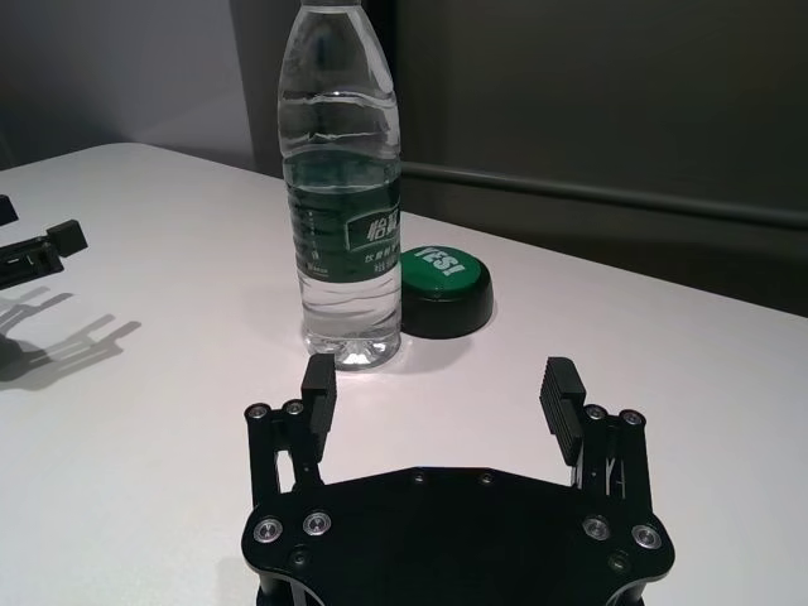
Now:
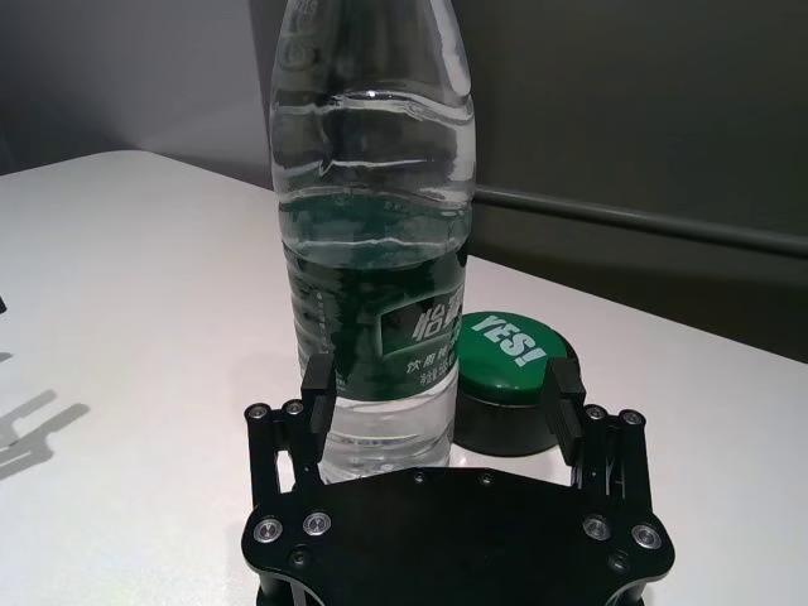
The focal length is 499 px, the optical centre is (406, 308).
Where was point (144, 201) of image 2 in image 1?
[149, 184]
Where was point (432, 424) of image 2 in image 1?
[383, 304]
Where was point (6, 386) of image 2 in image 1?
[75, 313]
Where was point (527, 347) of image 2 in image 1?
[452, 264]
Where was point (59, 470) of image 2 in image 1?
[129, 358]
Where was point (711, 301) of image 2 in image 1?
[638, 261]
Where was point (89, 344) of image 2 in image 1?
[129, 285]
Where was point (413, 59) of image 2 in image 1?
[358, 75]
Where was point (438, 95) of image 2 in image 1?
[372, 92]
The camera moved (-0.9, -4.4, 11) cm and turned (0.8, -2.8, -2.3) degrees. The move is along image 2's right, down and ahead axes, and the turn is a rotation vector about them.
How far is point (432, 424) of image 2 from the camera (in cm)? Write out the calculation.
In image 1: (383, 304)
Lens distortion: small
Without the rotation = (383, 304) rotated by (-0.8, 2.8, 2.3) degrees = (407, 311)
Shift in y = 311 - 424 = -113 px
Pixels from centre = 311 - 308 = 3 px
Depth = (focal length * move down - pixels from centre * move ahead) / shift = (499 * (-4.4) - 3 * 11) / (-113) = (-2195.6 - 33) / (-113) = -2228.6 / (-113) = 19.7 cm
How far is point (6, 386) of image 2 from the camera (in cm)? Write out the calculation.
In image 1: (75, 313)
Lens distortion: small
Without the rotation = (75, 313) rotated by (-0.8, 2.8, 2.3) degrees = (109, 307)
Shift in x = 109 - 6 = 103 px
Pixels from centre = 109 - 406 = -297 px
Depth = (focal length * move right - pixels from centre * move ahead) / shift = (499 * (-0.9) - (-297) * 11) / 103 = (-449.1 - (-3267)) / 103 = 2817.9 / 103 = 27.4 cm
